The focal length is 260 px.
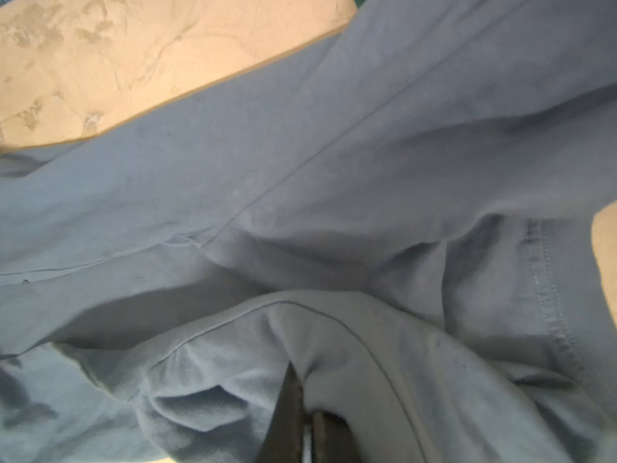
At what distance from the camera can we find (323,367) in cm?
8.5

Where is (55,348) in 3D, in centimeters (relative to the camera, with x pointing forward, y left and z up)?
(20.5, 20.1, -8.7)

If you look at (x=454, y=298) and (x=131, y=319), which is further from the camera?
(x=131, y=319)

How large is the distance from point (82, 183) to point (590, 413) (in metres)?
0.345

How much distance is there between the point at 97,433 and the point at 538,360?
0.306 meters

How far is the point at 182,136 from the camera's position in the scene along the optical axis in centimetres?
18.8

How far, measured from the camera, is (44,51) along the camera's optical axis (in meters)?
0.240

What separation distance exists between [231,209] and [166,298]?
0.082 meters

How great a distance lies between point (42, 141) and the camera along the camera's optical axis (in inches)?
9.29

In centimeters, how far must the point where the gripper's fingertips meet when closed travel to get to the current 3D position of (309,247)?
7.9

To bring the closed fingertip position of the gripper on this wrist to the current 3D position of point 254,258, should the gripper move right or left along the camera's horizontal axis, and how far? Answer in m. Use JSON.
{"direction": "left", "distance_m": 0.034}

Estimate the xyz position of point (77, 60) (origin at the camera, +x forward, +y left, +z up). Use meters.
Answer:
(0.230, 0.208, 0.144)

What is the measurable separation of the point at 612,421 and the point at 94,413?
1.072 ft

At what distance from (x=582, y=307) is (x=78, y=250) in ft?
1.105

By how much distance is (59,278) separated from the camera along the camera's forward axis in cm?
21.6

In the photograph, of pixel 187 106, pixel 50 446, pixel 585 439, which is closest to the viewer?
pixel 585 439

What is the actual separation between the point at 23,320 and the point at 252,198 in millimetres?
235

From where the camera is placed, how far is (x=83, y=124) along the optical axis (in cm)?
22.6

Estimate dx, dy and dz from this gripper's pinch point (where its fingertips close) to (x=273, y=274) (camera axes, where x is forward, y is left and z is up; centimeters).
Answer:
(7.2, 2.1, 2.4)

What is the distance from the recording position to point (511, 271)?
0.477ft

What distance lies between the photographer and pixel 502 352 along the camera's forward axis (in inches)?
5.73

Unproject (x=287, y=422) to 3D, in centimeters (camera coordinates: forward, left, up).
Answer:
(6.6, 0.5, -4.5)

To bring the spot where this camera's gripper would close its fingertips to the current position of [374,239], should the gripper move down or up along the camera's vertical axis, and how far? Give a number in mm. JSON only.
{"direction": "up", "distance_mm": 45}

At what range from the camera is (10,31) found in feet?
0.822

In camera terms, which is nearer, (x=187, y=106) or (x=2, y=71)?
(x=187, y=106)

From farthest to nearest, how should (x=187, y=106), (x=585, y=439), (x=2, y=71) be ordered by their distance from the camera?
1. (x=2, y=71)
2. (x=187, y=106)
3. (x=585, y=439)

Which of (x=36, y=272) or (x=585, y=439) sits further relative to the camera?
(x=36, y=272)
